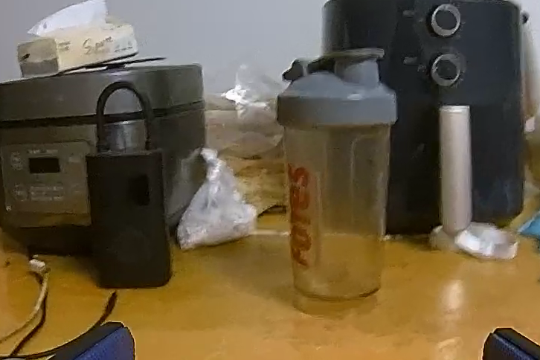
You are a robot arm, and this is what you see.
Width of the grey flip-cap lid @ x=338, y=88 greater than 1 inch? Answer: Yep.
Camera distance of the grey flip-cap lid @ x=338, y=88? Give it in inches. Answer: I'd say 16.0 inches.
